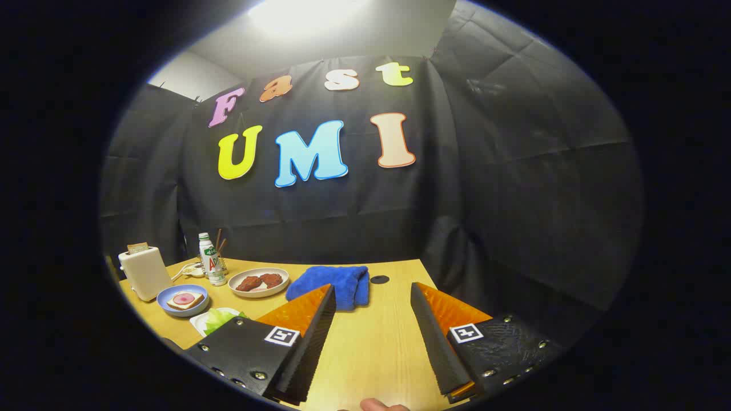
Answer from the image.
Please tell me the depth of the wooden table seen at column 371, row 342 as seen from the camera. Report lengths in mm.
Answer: 233mm
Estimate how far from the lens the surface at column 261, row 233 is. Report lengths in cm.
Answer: 72.7cm
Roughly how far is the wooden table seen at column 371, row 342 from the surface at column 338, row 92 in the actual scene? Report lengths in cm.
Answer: 107.8cm
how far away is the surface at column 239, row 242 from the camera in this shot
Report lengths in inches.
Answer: 28.2in
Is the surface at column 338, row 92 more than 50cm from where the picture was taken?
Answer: yes
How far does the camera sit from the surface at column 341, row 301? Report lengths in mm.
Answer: 333mm
